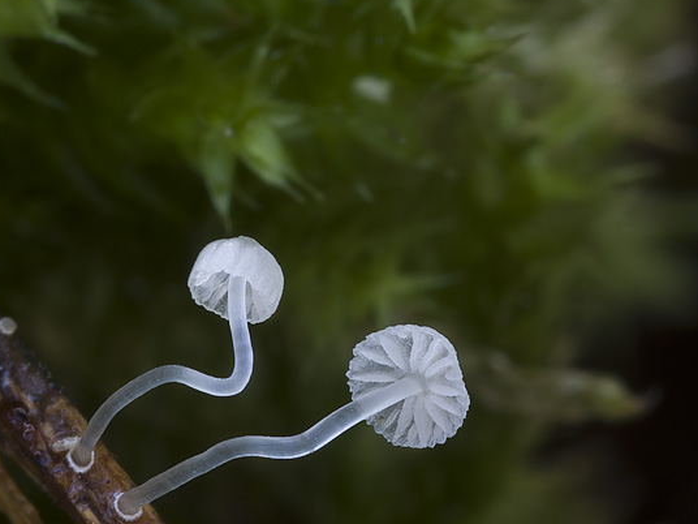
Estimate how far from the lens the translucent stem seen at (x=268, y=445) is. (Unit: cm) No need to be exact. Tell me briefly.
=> Estimated at 5 cm.
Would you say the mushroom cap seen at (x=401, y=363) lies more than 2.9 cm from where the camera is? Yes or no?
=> yes
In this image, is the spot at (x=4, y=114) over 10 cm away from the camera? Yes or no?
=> no
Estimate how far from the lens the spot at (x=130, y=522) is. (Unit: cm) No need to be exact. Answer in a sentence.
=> It's roughly 5 cm from the lens.
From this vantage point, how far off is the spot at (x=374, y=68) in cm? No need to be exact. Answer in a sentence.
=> It's roughly 7 cm from the lens.
